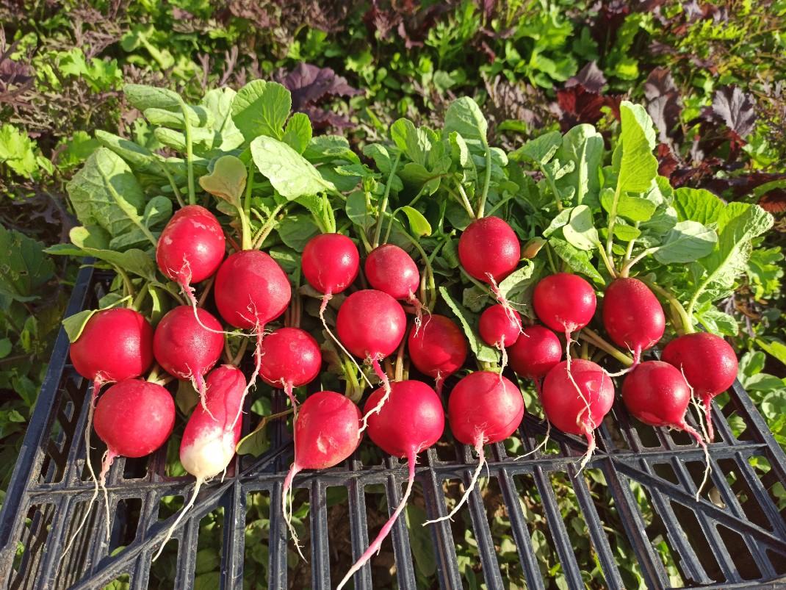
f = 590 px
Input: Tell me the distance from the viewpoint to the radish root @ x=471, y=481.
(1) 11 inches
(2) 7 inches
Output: (1)
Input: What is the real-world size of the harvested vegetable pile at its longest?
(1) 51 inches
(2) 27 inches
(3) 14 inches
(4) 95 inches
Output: (3)
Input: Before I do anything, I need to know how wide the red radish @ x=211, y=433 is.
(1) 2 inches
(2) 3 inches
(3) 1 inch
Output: (3)
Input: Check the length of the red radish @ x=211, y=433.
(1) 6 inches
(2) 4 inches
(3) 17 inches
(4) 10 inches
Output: (2)
